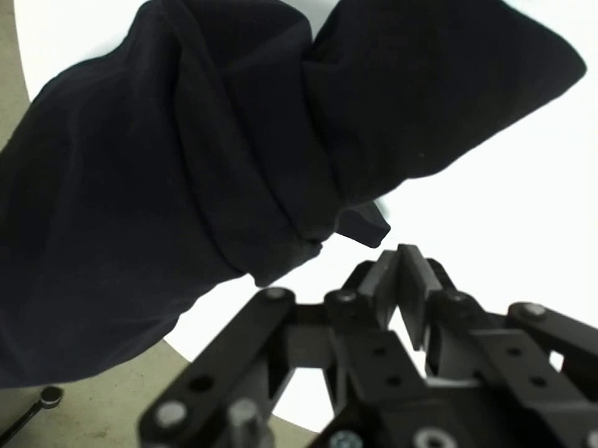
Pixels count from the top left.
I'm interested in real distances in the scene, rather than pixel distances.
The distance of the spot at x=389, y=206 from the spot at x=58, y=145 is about 0.26 m.
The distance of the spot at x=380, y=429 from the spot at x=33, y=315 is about 0.16 m.
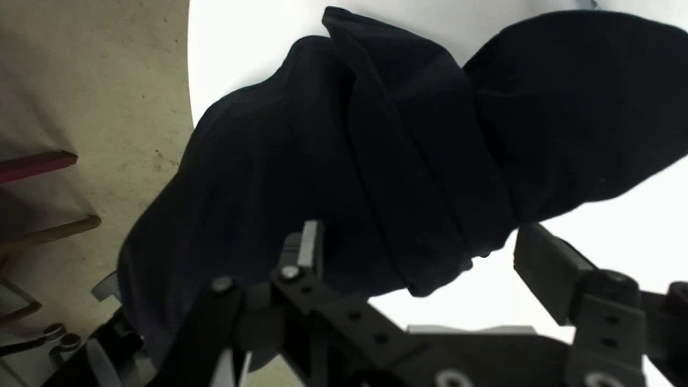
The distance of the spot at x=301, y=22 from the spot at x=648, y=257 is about 0.38 m.
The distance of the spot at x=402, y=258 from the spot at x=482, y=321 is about 0.29 m.
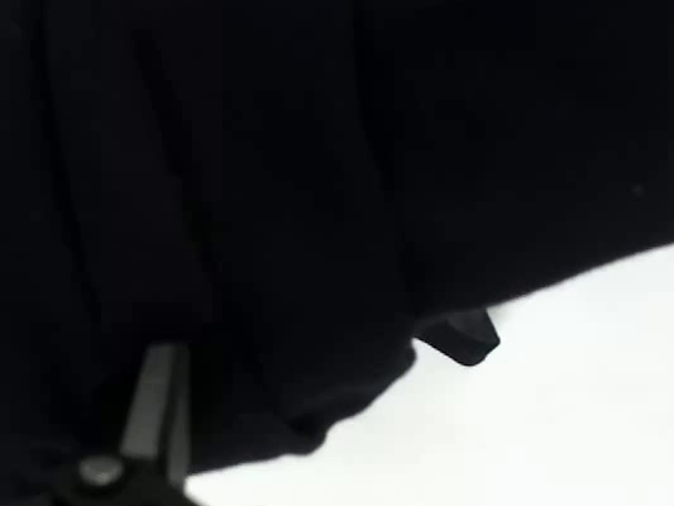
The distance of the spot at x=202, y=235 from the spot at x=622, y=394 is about 0.28 m.
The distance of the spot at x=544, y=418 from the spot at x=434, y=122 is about 0.27 m.
